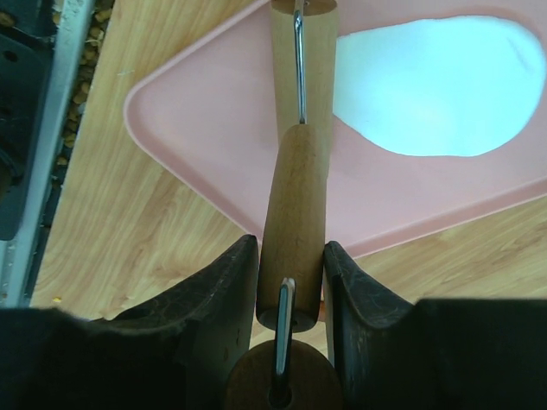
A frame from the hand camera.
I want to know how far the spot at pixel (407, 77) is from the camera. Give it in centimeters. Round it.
20 centimetres
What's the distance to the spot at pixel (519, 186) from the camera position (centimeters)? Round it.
27 centimetres
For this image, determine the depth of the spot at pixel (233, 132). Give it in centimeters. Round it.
24 centimetres
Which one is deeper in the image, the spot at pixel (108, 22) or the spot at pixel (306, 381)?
The spot at pixel (108, 22)
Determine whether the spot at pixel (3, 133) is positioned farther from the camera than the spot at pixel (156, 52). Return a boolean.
True
